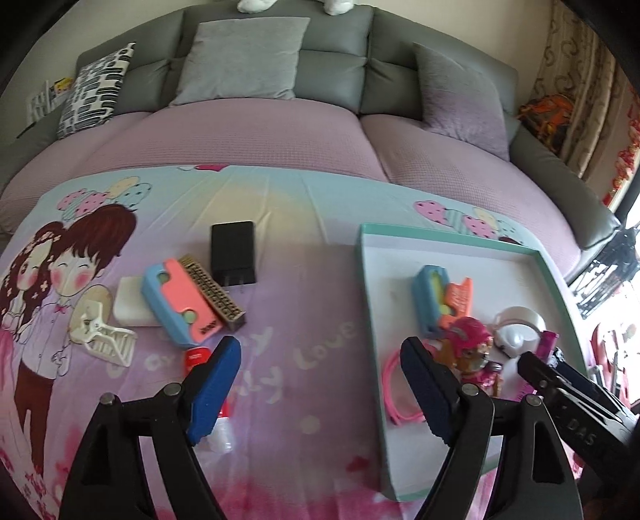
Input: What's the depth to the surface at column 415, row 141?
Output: 52.6 cm.
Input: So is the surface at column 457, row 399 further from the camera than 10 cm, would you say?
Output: No.
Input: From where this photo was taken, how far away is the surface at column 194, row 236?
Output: 22.9 cm.
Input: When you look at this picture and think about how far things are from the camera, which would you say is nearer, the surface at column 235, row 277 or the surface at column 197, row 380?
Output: The surface at column 197, row 380.
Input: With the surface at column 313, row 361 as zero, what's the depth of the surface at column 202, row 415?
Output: -11.2 cm.
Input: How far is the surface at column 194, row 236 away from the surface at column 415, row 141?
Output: 56.6 cm.
